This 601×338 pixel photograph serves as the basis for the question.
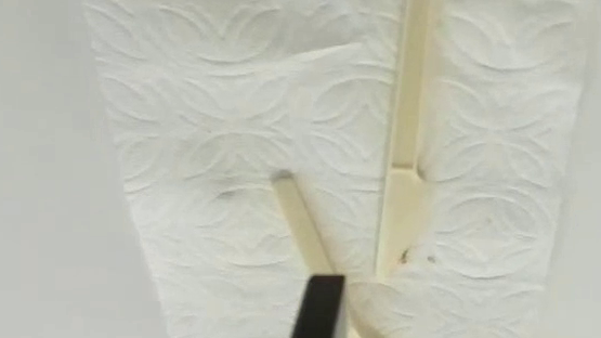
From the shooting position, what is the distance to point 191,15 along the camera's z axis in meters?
0.296

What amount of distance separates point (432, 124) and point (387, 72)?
0.092 ft

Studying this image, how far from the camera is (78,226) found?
1.205 ft

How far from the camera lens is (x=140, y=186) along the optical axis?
13.49 inches

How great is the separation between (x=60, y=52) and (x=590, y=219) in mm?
219

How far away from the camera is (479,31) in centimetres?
28.1

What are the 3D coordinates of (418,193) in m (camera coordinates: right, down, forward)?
(0.049, 0.010, 0.324)

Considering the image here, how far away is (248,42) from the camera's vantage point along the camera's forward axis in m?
0.298

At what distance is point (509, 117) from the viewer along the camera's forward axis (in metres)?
0.299

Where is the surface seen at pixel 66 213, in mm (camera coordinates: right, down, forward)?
(-100, 20, 363)

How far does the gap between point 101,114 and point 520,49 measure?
0.540 feet

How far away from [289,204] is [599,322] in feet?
0.505

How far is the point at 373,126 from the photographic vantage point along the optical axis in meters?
0.310

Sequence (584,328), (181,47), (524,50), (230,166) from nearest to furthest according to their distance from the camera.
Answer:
(524,50), (181,47), (230,166), (584,328)

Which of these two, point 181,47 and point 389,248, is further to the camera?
point 389,248

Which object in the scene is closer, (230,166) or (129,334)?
(230,166)

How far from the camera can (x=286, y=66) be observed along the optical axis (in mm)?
301

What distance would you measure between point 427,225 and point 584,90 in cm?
8.7

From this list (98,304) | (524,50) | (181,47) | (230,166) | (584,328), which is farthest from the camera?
(98,304)

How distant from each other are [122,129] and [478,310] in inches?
6.82

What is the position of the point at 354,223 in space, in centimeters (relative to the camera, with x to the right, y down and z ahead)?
(2.3, 2.3, 33.9)

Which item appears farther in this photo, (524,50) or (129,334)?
(129,334)

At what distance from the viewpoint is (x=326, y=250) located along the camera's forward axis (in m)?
0.350
